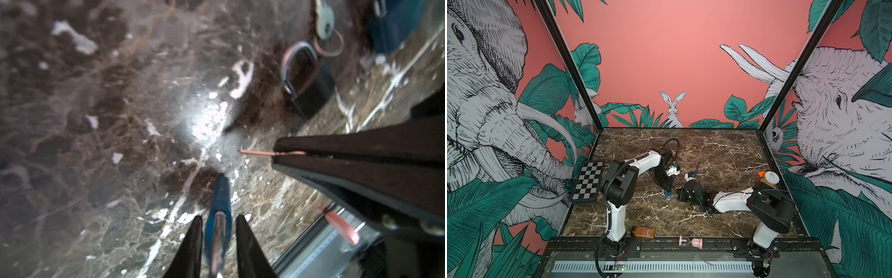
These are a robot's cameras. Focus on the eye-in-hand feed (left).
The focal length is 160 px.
Which way and how far, on each of its three axes, should the hand travel to reach the blue padlock at pixel (221, 193)? (Unit: cm) Reply in plain English. -> Go 0.3 centimetres to the right, 1.5 centimetres up and 0.9 centimetres forward.
In 3D, how far are the fingertips from the blade at pixel (255, 152)? (Unit: cm) Reply in plain English. -> Distance is 5.0 centimetres.
